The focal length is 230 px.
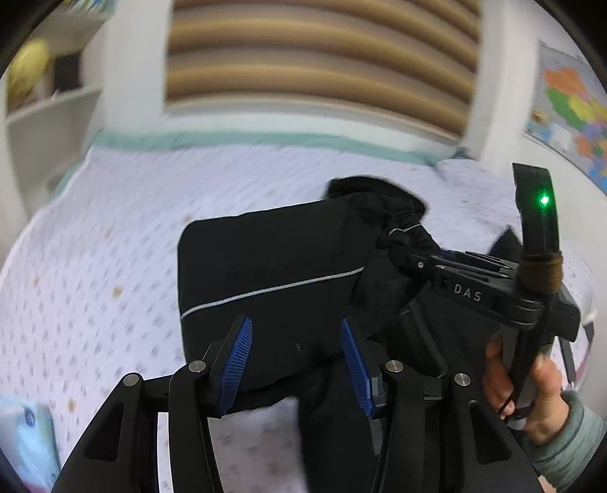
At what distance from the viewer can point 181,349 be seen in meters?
0.26

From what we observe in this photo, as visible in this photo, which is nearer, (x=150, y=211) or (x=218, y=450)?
(x=218, y=450)

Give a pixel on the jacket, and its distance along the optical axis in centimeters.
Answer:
(265, 258), 19.6 centimeters

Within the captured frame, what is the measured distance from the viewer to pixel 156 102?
65.2cm

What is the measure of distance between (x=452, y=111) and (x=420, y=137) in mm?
252

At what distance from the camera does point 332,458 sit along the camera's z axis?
168mm

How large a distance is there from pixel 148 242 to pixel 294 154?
1.798ft

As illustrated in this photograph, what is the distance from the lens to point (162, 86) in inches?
24.11

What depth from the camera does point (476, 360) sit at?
236mm

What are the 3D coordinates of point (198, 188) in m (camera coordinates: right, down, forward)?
(-0.253, -0.177, 0.536)

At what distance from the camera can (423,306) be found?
0.29 metres

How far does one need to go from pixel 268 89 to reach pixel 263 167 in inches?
14.98

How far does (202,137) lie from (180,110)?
173mm

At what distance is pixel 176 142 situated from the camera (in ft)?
2.31

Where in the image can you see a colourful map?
(569, 110)

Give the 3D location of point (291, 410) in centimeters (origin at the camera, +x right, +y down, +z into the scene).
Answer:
(-0.9, 17.1, 22.4)

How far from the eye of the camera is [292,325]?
0.18 metres

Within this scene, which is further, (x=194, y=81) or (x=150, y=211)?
(x=194, y=81)

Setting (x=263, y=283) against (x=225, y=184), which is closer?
(x=263, y=283)
